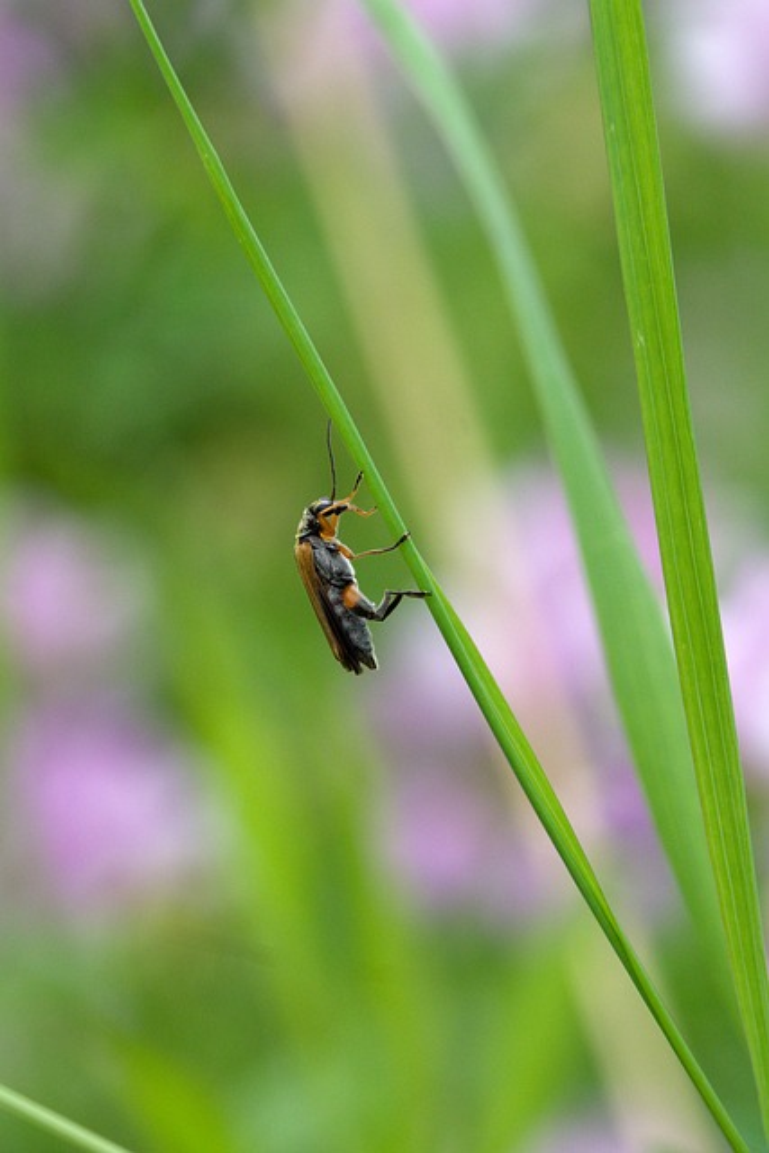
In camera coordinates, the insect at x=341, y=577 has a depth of 13 cm.
